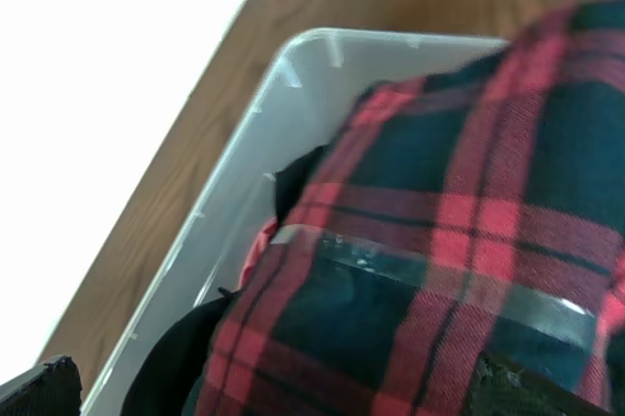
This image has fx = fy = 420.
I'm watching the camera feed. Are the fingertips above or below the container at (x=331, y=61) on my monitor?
Below.
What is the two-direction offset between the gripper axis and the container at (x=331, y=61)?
Right: 4.6 cm and up: 5.1 cm.
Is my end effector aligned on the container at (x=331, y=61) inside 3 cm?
No.
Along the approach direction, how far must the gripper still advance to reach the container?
23.3 cm.
